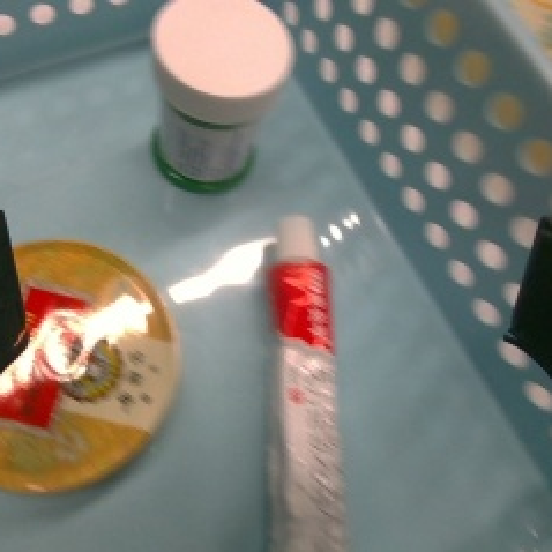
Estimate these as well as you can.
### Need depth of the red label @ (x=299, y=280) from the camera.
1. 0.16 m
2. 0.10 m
1. 0.16 m

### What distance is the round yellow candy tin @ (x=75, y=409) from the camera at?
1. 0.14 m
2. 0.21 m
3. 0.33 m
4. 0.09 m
1. 0.14 m

